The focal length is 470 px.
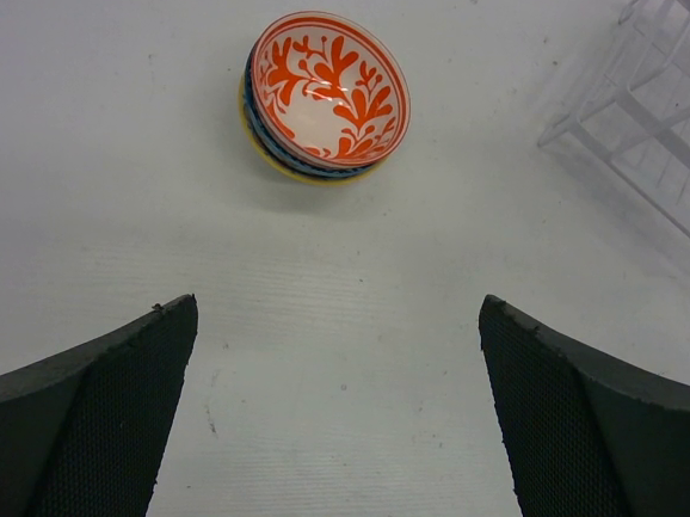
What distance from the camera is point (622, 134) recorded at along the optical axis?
1.598 feet

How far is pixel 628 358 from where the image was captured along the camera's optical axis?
42.9 cm

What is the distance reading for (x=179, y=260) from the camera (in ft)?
1.116

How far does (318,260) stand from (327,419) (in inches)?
4.70

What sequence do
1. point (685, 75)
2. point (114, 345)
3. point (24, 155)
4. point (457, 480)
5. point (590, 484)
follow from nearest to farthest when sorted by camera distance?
point (590, 484) < point (114, 345) < point (24, 155) < point (457, 480) < point (685, 75)

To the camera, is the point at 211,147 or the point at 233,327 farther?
the point at 211,147

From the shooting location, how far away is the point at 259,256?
0.357 metres

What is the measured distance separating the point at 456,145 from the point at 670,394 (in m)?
0.381

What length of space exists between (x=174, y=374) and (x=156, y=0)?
1.176ft

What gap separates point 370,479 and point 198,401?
0.137 meters

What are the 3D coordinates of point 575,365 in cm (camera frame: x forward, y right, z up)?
(8.7, 4.4, -2.0)

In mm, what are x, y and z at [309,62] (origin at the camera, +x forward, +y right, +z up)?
(351, -27, 149)

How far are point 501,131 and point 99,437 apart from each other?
0.433 m

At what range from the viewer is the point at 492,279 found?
40.7 cm

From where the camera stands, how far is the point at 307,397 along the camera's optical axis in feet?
1.130

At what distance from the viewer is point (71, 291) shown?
318 millimetres

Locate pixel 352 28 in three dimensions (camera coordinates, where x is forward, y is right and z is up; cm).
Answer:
(33.1, 0.6, 16.6)

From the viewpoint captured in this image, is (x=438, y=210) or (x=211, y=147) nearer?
(x=211, y=147)

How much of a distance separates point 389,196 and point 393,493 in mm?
234

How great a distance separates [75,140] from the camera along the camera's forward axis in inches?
13.32

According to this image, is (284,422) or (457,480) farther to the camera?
(457,480)

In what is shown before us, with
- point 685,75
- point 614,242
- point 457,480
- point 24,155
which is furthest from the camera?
point 685,75

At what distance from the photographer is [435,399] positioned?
370 mm
